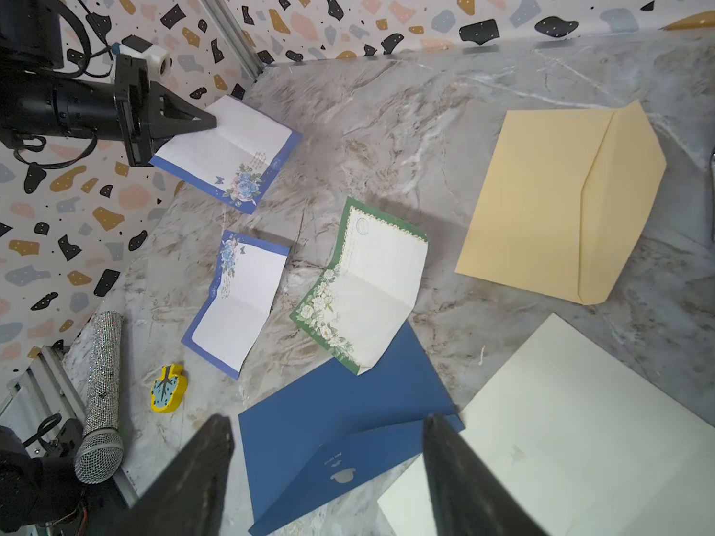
1. If fog creeps into the image from the top edge, which of the yellow envelope at x=575, y=172 or the cream paper envelope at x=607, y=461 is swallowed first?
The yellow envelope
2. From the camera's view, which side of the cream paper envelope at x=607, y=461, right or left, is farther from the gripper?
Right
3. Which side should I shove the yellow envelope at x=575, y=172 from, right or left, so it slides out of the frame across the closer side edge?
Left
4. If I flick the yellow envelope at x=575, y=172 sideways toward whichever left-or-right border of the image is farthest, does it go left or right?
Left
5. By the rule that equal-sized things look smaller with distance, which of two equal-sized objects at these positions would seem smallest, the cream paper envelope at x=607, y=461 or the yellow envelope at x=575, y=172?
The yellow envelope
